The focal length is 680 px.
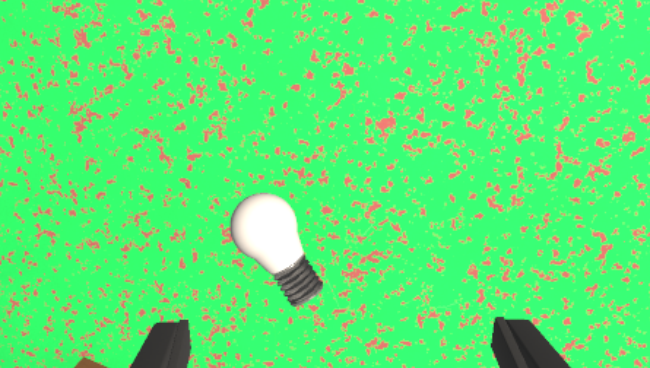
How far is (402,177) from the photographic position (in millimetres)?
233

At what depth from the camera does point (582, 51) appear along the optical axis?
217mm

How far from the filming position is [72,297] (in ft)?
0.85

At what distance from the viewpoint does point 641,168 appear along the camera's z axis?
0.735 ft

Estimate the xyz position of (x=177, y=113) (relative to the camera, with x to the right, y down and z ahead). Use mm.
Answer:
(-52, -25, 235)

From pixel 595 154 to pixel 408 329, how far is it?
0.09 m

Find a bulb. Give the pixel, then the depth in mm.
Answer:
[275,244], 221 mm

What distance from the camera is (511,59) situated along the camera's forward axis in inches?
8.63

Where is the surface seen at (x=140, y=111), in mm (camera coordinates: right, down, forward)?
(-65, -26, 236)

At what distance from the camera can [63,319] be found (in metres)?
0.26

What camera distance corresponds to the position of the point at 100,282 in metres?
0.26

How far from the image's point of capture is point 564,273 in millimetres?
235
